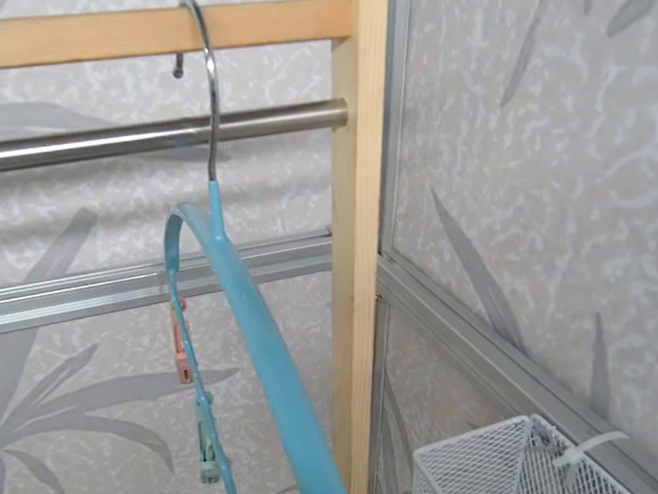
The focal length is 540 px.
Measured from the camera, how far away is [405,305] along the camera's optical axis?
521mm

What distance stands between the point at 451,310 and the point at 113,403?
36.6 cm

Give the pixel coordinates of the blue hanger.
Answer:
(289, 410)

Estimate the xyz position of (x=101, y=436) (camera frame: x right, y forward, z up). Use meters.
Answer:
(-0.255, 0.564, -0.197)

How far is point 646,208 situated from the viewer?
31.9 cm

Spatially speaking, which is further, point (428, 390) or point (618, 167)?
point (428, 390)

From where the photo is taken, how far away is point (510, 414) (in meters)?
0.40

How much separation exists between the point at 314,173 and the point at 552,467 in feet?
1.08

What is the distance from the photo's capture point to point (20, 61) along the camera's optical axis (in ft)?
0.57

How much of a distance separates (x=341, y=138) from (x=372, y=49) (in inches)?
1.44

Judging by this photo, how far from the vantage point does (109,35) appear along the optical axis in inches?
7.27

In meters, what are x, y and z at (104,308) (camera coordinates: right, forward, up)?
(-0.221, 0.512, -0.057)

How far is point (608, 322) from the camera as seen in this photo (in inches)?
13.76

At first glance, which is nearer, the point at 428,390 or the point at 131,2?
the point at 131,2

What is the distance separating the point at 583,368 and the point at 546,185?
117 millimetres

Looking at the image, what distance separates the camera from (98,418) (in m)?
0.55

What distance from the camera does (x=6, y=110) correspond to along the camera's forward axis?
0.43 m

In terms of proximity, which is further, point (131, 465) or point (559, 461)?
point (131, 465)
